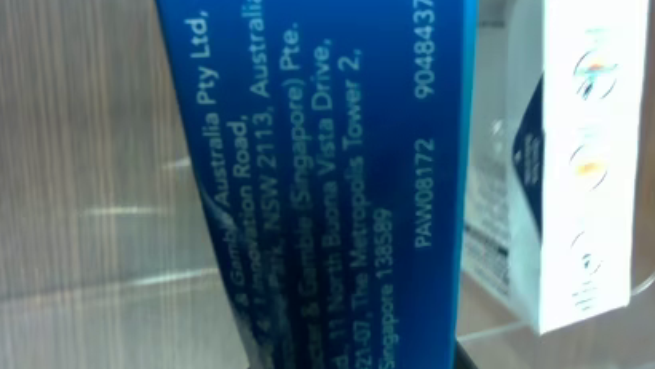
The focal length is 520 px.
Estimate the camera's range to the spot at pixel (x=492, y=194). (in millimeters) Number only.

159

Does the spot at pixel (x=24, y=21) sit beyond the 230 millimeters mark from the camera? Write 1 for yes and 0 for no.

0

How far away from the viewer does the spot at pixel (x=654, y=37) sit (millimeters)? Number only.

237

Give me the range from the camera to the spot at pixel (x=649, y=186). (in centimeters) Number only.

26.6

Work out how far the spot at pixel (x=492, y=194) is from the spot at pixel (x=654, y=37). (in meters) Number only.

0.155

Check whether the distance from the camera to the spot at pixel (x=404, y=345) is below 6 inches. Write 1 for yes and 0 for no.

1

